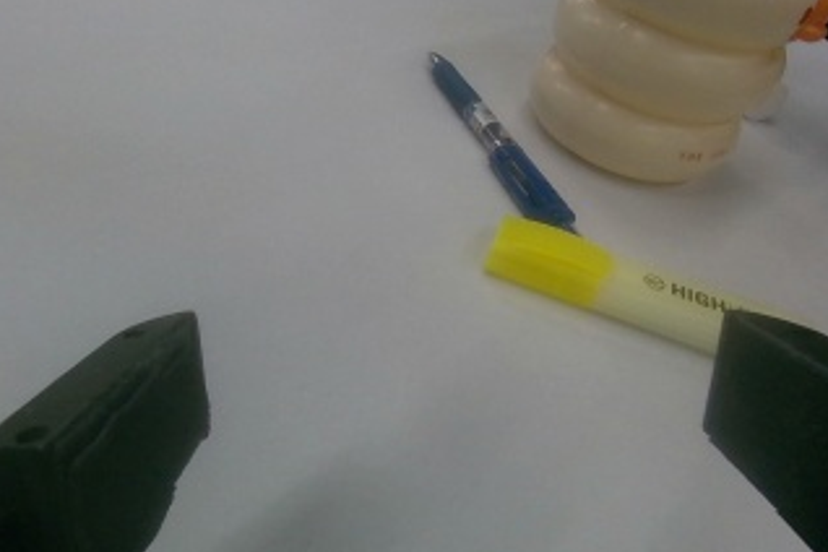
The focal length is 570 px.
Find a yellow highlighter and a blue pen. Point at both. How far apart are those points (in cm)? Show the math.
Yellow highlighter: pixel (540, 256), depth ≈ 19.4 cm
Blue pen: pixel (540, 204), depth ≈ 22.5 cm
Offset in the image plane ≈ 2.4 cm
Depth offset = 22.5 - 19.4 = 3.1 cm
Straight-line distance = sqrt(offset in the image plane^2 + depth offset^2) = sqrt(2.4^2 + 3.1^2) = 3.9 cm
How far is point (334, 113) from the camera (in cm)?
25.8
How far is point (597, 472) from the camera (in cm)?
15.6
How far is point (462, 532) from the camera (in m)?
0.14
